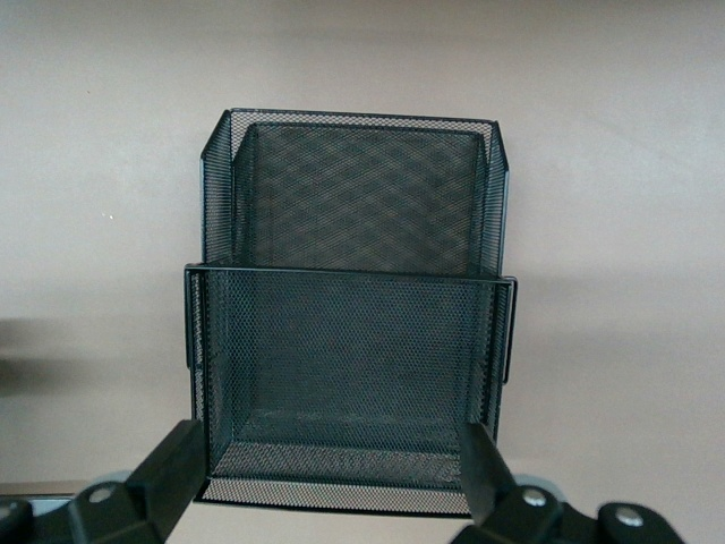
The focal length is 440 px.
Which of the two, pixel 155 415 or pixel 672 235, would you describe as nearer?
pixel 672 235

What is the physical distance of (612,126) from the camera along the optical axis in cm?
45.3

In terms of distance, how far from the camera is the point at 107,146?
1.543 feet

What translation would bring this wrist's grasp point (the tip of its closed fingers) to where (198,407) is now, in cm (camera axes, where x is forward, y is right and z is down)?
(19.8, -12.8, 5.1)

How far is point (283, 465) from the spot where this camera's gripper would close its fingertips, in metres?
0.276

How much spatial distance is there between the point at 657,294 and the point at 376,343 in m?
0.312

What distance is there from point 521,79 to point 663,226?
0.218 m

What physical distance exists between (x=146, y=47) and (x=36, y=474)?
51.6 centimetres

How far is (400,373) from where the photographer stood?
484 mm

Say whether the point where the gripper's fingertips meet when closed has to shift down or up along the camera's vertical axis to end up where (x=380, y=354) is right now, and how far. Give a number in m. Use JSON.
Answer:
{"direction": "down", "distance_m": 0.028}

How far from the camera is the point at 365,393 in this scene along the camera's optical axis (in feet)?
1.599

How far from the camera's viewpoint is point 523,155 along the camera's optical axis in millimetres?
460

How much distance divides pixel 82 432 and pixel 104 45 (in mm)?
438

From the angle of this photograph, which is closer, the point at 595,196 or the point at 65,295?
the point at 595,196

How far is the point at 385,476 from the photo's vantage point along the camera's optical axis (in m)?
0.396

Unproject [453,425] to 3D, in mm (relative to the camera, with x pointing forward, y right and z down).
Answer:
(489, 99, 170)

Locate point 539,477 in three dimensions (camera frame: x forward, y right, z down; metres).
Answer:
(0.510, 0.204, 0.239)

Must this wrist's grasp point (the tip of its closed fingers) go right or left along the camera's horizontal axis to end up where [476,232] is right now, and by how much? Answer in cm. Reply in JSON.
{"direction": "right", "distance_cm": 12.7}

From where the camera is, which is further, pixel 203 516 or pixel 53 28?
pixel 203 516

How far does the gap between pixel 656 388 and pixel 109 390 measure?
62.9 centimetres

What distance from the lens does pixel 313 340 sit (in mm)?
481

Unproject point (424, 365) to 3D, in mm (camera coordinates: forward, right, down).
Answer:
(482, 65, 101)

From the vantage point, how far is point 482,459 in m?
0.124

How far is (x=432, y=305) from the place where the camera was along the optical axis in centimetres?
47.6

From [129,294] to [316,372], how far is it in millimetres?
229
